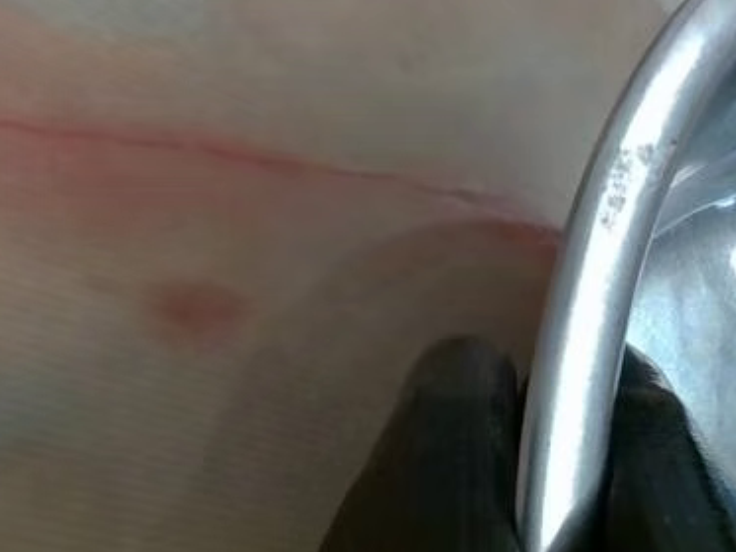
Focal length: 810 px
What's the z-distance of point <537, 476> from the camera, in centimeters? roughly 6.2 cm
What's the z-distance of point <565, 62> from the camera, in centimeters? roughly 17.3 cm
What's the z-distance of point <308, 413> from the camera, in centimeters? roughly 12.1 cm
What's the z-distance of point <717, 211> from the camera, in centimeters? roughly 13.6 cm
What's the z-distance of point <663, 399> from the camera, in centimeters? roughly 7.0 cm
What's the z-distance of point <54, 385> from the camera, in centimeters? roughly 10.9 cm
